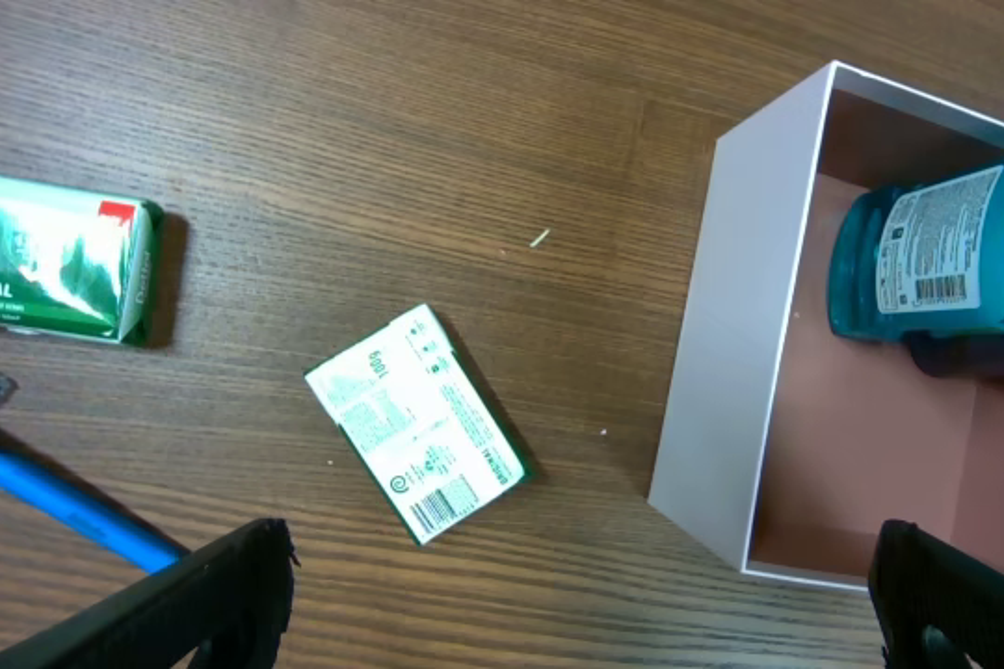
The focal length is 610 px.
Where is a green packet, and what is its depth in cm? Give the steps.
Pixel: (73, 238)
Edge pixels: (58, 333), (78, 190)
Size in pixels = sqrt((78 - 58)**2 + (333 - 190)**2) = 144 px
Physical size ~ 5.3 cm
Distance = focal length * physical size / size in pixels = 610 * 5.3 / 144 = 22.5 cm
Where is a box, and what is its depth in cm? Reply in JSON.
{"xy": [826, 443], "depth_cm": 32.3}
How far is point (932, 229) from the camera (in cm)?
25.6
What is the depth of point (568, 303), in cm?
29.1
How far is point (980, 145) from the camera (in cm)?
25.7
